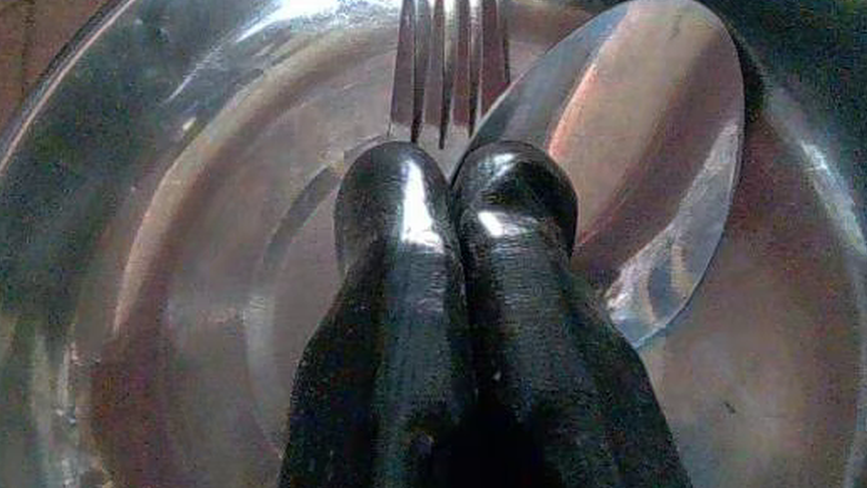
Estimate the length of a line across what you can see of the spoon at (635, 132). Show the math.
Physical size ~ 4.2 cm
Endpoints: (563, 42), (720, 237)
Apparent size = sqrt((720 - 563)**2 + (237 - 42)**2) = 250 px
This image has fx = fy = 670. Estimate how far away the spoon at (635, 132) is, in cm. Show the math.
Distance = focal length * physical size / apparent size = 670 * 4.2 / 250 = 11.3 cm
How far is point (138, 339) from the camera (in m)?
0.135
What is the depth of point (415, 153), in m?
0.095
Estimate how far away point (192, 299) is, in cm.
13.9
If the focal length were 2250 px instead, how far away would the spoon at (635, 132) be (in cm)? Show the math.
Distance = focal length * physical size / apparent size = 2250 * 4.2 / 250 = 37.8 cm
